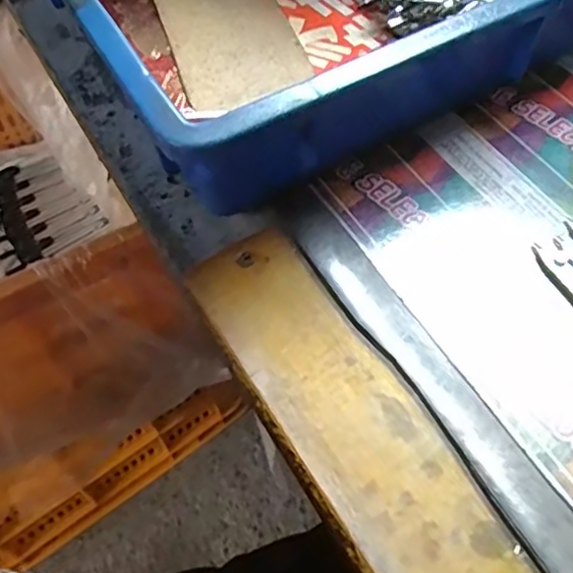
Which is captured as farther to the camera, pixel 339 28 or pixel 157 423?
pixel 157 423

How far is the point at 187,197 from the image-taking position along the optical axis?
1.149 feet

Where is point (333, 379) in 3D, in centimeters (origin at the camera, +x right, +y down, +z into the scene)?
(2.1, 4.0, 28.7)

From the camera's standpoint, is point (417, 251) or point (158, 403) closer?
point (417, 251)

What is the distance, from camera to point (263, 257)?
0.33 meters

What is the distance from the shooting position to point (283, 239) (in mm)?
330

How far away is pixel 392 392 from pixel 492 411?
0.04 m

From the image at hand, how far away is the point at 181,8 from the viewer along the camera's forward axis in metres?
0.42

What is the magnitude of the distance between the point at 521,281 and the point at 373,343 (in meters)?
0.08

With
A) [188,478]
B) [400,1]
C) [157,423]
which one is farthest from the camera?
[188,478]

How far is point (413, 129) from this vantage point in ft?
1.20

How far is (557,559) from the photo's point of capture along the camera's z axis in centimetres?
24.3

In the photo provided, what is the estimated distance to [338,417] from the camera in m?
0.28

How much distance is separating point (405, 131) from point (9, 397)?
390 mm

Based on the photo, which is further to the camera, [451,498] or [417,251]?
[417,251]

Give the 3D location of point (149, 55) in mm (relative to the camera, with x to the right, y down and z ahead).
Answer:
(-87, -147, 401)

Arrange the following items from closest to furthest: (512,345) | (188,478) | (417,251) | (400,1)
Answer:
(512,345), (417,251), (400,1), (188,478)

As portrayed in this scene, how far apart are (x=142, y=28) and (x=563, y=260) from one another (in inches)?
11.77

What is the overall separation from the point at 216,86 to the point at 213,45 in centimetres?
3.5

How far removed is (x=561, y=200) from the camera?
33.3cm

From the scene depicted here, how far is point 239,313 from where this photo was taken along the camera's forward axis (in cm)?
30.7

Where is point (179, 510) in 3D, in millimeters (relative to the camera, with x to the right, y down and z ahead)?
(-141, 296, 901)
